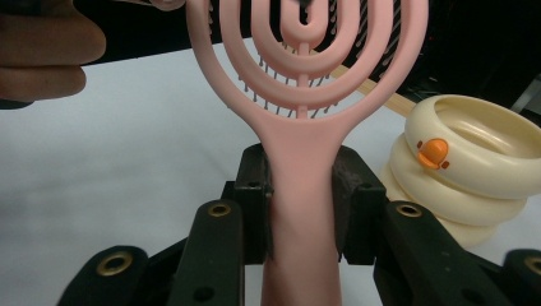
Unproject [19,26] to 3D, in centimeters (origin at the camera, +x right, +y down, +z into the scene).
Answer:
(-10.0, -5.1, 11.0)

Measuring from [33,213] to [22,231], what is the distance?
1.6 cm

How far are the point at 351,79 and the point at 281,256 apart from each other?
6.0 centimetres

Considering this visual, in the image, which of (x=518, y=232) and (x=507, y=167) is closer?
(x=507, y=167)

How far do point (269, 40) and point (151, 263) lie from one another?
0.072 metres

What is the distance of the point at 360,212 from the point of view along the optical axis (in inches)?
2.94

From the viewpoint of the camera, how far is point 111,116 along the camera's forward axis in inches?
12.52

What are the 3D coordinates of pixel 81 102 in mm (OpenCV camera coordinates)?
(-228, -61, 333)

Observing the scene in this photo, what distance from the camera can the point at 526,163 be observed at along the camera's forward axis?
17.4cm

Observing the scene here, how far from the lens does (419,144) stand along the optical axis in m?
0.200

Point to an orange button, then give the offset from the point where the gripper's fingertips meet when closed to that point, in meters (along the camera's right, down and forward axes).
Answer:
[434,153], offset (0.104, -0.006, 0.077)

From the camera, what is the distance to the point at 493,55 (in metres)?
1.317

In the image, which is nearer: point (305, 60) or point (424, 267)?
point (424, 267)

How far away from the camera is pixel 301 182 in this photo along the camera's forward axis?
8.8 cm

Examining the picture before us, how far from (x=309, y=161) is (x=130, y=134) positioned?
266 millimetres

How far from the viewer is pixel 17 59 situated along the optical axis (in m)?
0.114

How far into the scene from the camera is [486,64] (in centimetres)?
134.8

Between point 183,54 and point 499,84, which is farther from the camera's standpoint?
point 499,84
